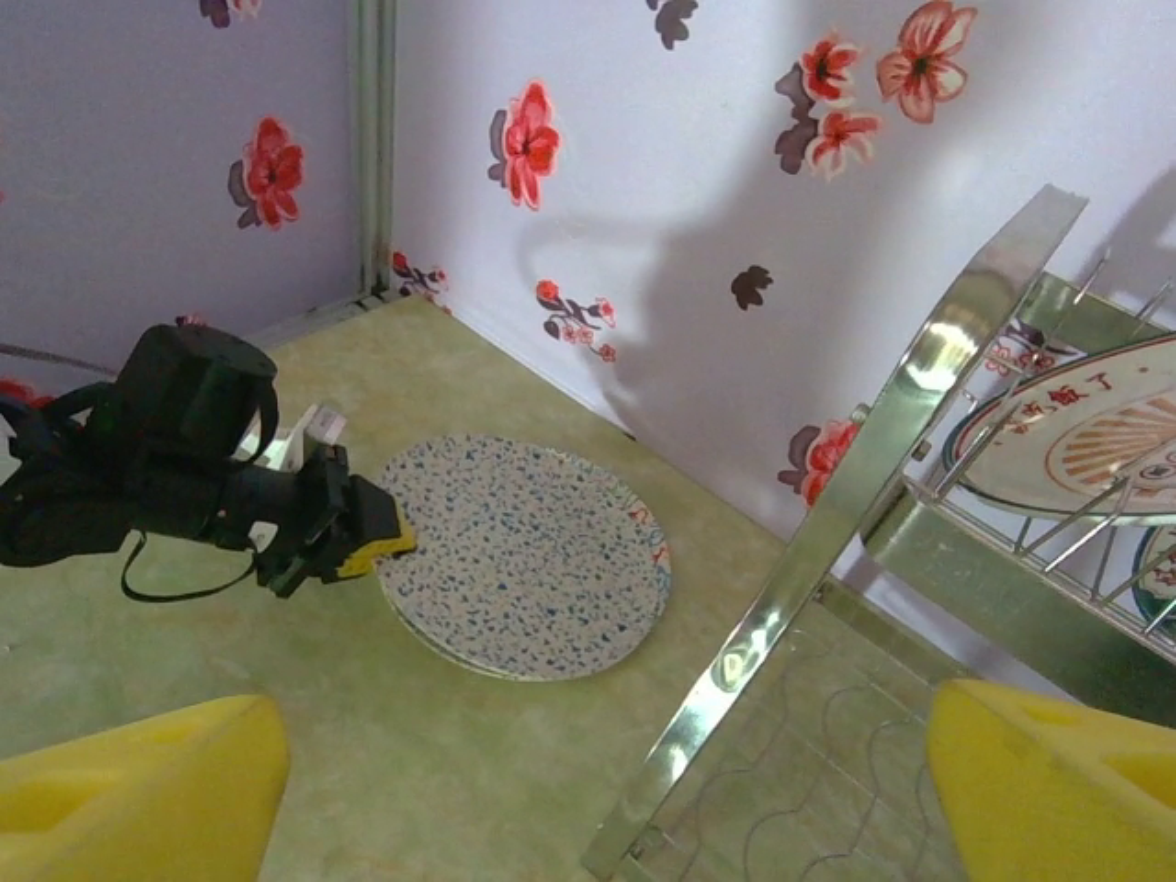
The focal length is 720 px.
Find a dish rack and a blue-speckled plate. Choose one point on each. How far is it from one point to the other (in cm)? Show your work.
Dish rack: pixel (1031, 583), depth: about 20.6 cm
Blue-speckled plate: pixel (537, 574), depth: about 59.7 cm
Gap across the image: about 18.7 cm
Depth gap = 59.7 - 20.6 = 39.1 cm
Total distance = sqrt(gap across the image^2 + depth gap^2) = sqrt(18.7^2 + 39.1^2) = 43.3 cm
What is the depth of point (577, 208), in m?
0.688
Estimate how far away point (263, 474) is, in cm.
45.6
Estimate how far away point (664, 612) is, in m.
0.613
